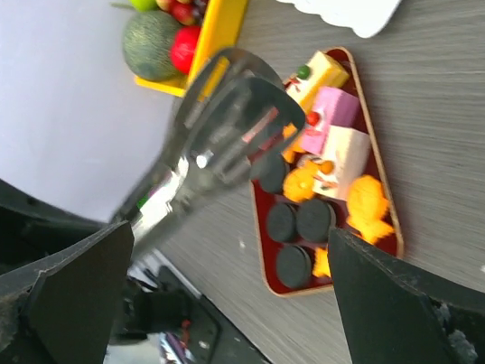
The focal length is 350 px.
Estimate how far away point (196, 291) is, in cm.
54.2
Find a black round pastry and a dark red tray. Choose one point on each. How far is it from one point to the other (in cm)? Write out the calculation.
Black round pastry: at (316, 214), depth ≈ 35.8 cm
Dark red tray: at (392, 244), depth ≈ 29.9 cm
Gap in the image plane ≈ 5.6 cm
Depth gap = 35.8 − 29.9 = 5.9 cm
Straight-line distance = √(gap in the image plane² + depth gap²) = √(5.6² + 5.9²) = 8.1 cm
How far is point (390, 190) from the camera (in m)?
0.315
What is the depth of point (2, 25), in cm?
57.4
